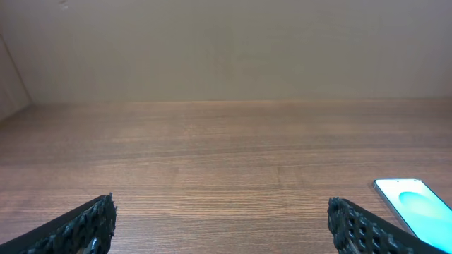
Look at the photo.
Depth aside, aligning with the phone needs a move of 252 mm to the right and 153 mm down.
In the pointing direction, the distance still to close between the jaws and the phone is 143 mm.
